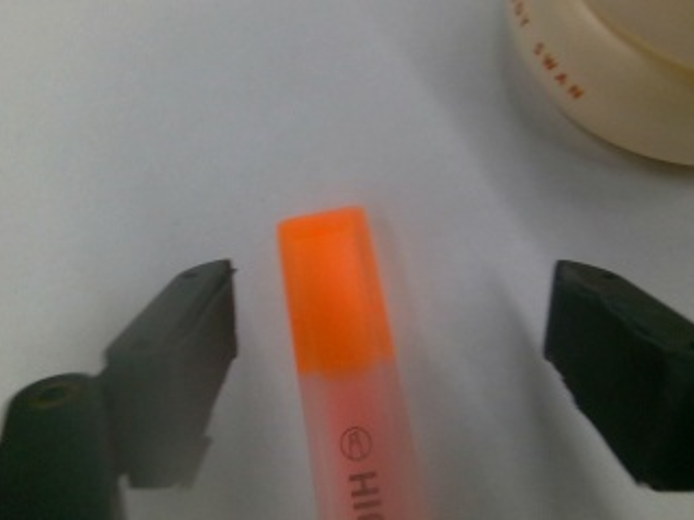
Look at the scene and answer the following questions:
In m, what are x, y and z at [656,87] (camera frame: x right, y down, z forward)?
(0.067, -0.038, 0.102)

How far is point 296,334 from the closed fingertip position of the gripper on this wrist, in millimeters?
25

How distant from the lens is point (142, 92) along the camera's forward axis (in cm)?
15.1

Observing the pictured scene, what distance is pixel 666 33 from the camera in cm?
8.9

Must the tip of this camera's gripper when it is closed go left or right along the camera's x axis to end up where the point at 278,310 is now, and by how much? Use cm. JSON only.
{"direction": "left", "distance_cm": 2.8}

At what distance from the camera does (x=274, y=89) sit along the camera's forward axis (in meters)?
0.15

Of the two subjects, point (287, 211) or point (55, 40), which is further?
point (55, 40)

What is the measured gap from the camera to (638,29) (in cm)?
9.2

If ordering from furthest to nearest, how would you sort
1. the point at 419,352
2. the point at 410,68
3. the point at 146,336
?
the point at 410,68
the point at 419,352
the point at 146,336

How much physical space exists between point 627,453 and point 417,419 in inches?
2.16

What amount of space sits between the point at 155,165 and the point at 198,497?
0.10 m

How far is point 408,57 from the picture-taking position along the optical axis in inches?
5.66

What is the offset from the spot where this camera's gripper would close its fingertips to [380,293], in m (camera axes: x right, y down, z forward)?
(-0.001, 0.002, 0.006)

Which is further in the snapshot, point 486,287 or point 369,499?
point 486,287

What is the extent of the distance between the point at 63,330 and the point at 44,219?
3.6 cm

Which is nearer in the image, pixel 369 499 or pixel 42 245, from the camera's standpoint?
pixel 369 499

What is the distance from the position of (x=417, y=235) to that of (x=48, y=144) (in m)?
0.12

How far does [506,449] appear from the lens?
115 mm

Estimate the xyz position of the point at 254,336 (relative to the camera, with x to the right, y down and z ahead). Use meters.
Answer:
(-0.025, 0.021, 0.128)

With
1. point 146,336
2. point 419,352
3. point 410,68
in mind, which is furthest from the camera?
point 410,68

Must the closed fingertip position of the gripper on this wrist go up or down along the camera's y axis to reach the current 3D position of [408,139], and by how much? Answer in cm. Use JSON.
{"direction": "up", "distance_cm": 4.1}

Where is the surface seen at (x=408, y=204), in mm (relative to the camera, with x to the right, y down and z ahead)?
(17, -16, 132)

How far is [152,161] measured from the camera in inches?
5.69

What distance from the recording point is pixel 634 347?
0.222 ft

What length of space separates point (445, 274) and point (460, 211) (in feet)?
0.06

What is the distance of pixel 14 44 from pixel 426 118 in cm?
14.4

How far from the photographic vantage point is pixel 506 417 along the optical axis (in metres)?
0.12
